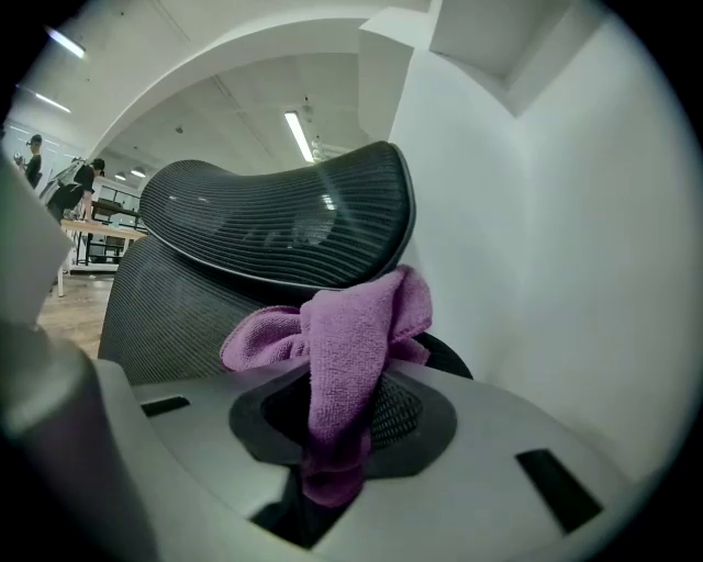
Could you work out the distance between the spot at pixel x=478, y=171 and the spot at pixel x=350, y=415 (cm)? Close to 25.2 cm.
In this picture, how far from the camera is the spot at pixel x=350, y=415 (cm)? Looks like 7.0 cm.
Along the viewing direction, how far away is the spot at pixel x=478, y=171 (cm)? Estimated at 14.1 cm.
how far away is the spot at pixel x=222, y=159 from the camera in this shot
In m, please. 3.280 m or so.
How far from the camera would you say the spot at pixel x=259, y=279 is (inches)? The depth is 4.7 in.
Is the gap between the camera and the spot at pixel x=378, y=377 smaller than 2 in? No.
